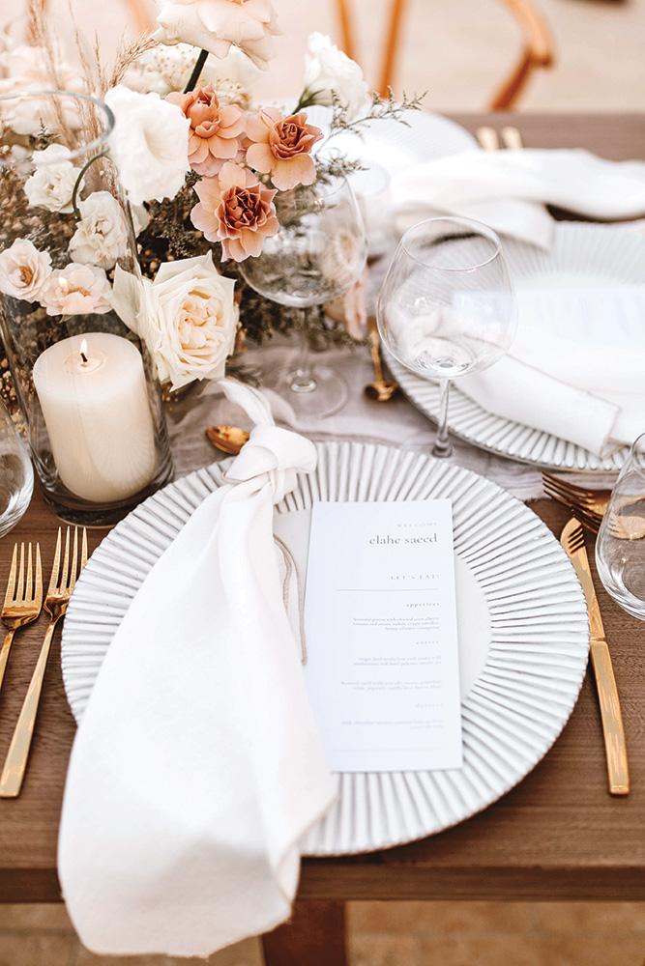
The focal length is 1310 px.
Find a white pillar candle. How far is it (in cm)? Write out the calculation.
Pixel: (98, 415)
Edge pixels: (78, 336), (115, 500)
Size in pixels = √((115 − 78)² + (500 − 336)²) = 168 px
Physical size ≈ 11.1 cm
Depth = focal length × physical size / size in pixels = 1310 × 11.1 / 168 = 86.6 cm
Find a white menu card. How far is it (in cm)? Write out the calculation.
Pixel: (384, 635)
Edge pixels: (376, 503), (392, 770)
Size in pixels = √((392 − 376)² + (770 − 503)²) = 267 px
Physical size ≈ 16.7 cm
Depth = focal length × physical size / size in pixels = 1310 × 16.7 / 267 = 81.9 cm
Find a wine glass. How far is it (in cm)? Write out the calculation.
Pixel: (309, 279)
Edge pixels: (302, 416), (319, 175)
Size in pixels = √((319 − 302)² + (416 − 175)²) = 242 px
Physical size ≈ 17.5 cm
Depth = focal length × physical size / size in pixels = 1310 × 17.5 / 242 = 94.7 cm
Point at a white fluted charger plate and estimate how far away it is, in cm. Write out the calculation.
Pixel: (491, 632)
Edge pixels: (101, 547), (580, 682)
Size in pixels = √((580 − 101)² + (682 − 547)²) = 498 px
Physical size ≈ 31.0 cm
Depth = focal length × physical size / size in pixels = 1310 × 31.0 / 498 = 81.5 cm
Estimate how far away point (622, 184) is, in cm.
117.3
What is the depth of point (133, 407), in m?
0.870
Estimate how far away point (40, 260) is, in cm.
80.4
